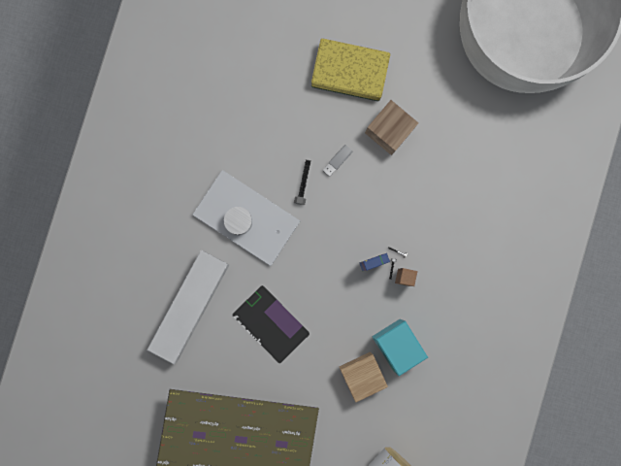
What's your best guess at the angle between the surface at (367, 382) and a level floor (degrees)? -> 0°.
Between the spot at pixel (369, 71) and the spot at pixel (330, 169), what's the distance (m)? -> 0.13 m.
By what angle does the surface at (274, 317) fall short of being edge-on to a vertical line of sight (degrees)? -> 90°.
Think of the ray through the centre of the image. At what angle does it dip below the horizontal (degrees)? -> 87°.
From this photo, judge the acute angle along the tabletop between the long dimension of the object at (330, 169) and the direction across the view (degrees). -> 48°.
